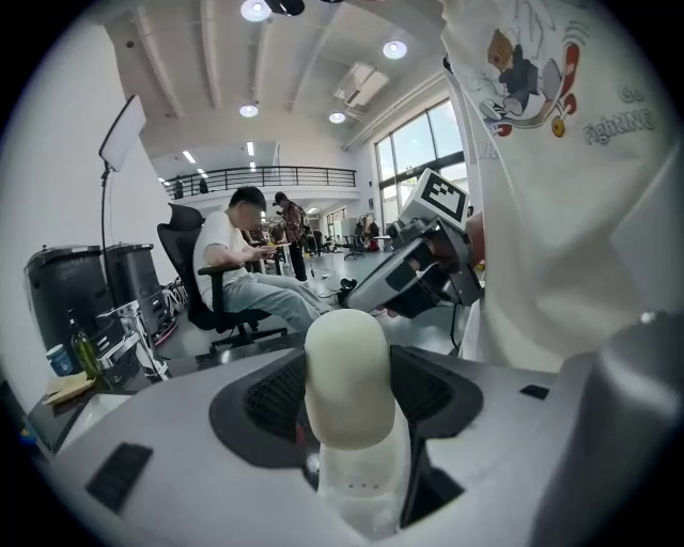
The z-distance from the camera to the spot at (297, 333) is 39 cm.
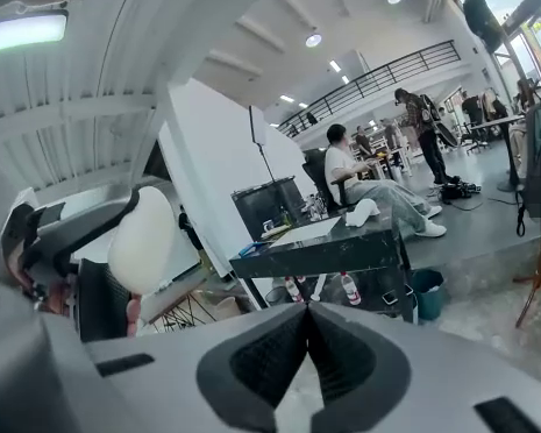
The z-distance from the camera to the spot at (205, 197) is 164 cm.
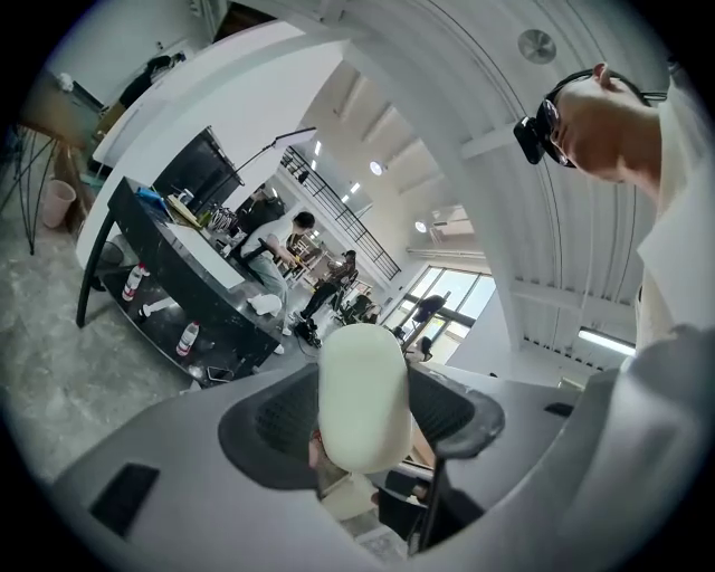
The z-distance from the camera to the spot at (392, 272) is 782 cm.
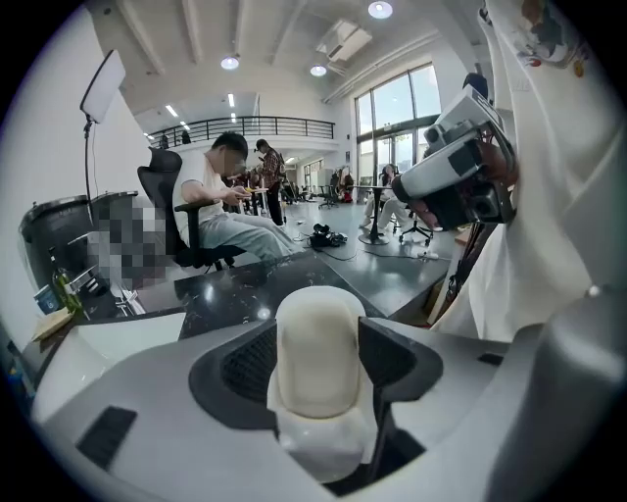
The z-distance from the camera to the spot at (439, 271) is 127 cm.
